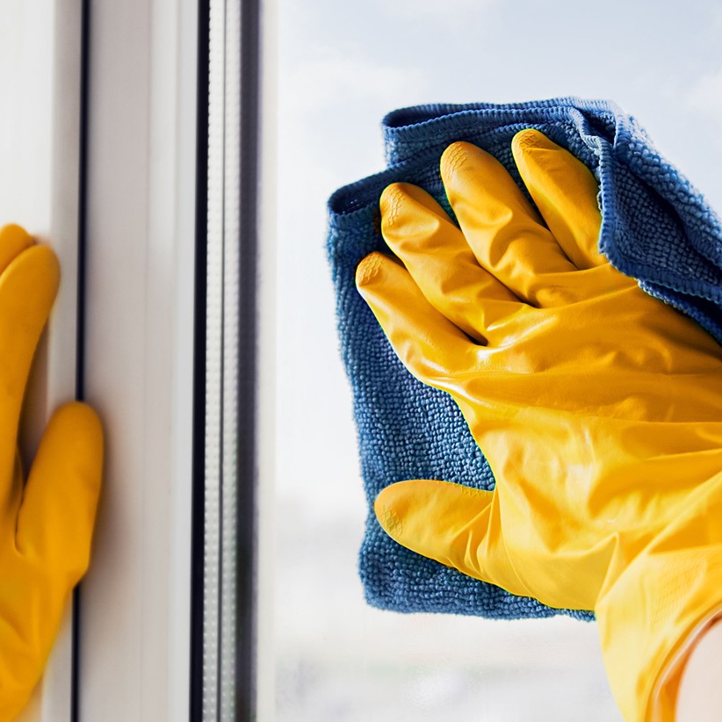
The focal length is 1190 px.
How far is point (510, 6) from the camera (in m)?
0.551
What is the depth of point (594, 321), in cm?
47.7
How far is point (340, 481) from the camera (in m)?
0.591
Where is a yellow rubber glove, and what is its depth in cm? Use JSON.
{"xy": [588, 428], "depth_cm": 46.2}
